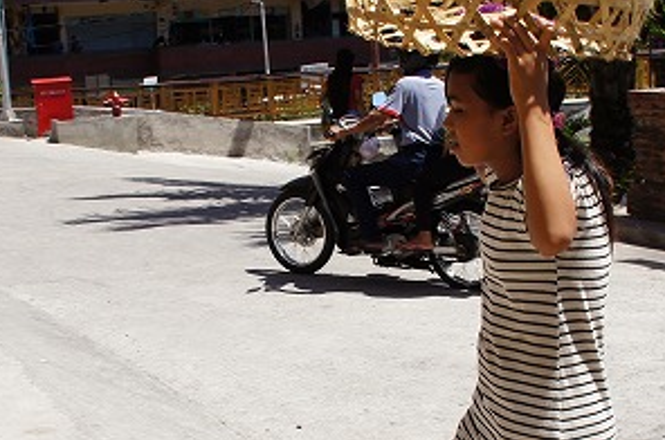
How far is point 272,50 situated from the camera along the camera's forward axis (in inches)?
2134

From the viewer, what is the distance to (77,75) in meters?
50.5

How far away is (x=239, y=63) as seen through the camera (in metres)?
53.6

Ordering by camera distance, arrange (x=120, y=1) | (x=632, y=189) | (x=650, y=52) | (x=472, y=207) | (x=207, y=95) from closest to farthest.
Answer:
1. (x=472, y=207)
2. (x=632, y=189)
3. (x=650, y=52)
4. (x=207, y=95)
5. (x=120, y=1)

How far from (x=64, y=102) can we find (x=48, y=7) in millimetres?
23973

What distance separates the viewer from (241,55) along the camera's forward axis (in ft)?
176

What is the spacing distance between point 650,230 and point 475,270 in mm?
2203

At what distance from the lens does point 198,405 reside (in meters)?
6.63

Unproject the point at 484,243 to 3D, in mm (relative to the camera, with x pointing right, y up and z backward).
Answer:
(344, -54, -3105)

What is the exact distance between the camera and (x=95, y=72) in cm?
5090

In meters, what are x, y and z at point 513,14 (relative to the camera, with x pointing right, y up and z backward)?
(0.37, 0.42, -2.85)

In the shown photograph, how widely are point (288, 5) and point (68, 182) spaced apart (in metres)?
38.9

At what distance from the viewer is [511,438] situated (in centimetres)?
296

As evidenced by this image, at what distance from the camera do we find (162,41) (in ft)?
171

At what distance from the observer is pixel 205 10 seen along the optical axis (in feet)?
175

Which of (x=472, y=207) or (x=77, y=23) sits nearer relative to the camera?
(x=472, y=207)

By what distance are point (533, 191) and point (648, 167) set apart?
28.0 feet

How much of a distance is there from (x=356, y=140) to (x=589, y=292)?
21.9 ft

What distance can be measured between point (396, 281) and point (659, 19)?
25.4 ft

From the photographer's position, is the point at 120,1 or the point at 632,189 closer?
the point at 632,189

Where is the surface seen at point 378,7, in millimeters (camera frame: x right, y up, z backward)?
(104, 478, -3131)

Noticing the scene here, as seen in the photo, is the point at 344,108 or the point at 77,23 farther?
the point at 77,23

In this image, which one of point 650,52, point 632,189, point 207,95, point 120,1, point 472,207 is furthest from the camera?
point 120,1
